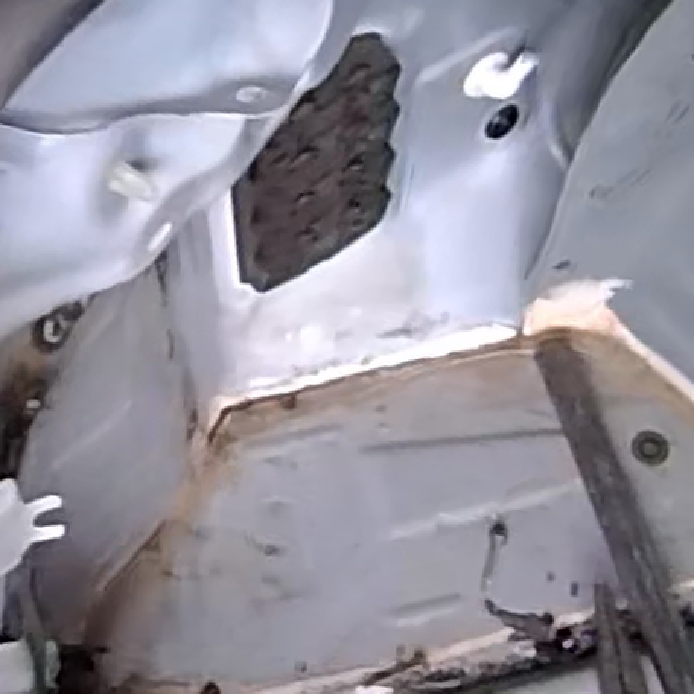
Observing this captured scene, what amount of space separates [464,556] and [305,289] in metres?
0.191

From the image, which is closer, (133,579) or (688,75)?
(688,75)

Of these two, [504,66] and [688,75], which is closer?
[688,75]

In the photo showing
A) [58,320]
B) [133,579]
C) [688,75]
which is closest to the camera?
[58,320]

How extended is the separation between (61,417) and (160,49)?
0.593 feet

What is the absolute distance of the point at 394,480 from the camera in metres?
0.724

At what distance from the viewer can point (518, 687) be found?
0.653 metres

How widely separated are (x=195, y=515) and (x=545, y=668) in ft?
0.736

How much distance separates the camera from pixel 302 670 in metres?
0.661

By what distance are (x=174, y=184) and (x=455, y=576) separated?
1.325ft

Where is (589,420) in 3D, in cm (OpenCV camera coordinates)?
(14.9, 4.6, 73.7)

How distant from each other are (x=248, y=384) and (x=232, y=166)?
0.368m

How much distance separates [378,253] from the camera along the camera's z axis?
0.758 metres

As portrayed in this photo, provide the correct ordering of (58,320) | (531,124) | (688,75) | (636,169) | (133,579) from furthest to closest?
(531,124), (133,579), (636,169), (688,75), (58,320)

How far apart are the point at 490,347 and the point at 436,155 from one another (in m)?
0.125

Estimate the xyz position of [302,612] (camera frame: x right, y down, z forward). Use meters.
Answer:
(-0.026, 0.155, 0.681)

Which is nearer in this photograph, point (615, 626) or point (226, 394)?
point (615, 626)

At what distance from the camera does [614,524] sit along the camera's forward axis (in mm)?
695

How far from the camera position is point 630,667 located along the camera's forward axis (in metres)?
0.667

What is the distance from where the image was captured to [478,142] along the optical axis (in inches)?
30.25

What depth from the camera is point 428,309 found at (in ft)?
2.503

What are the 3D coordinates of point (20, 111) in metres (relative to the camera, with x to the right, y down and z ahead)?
(-0.082, -0.058, 0.304)

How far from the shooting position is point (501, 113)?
758 mm
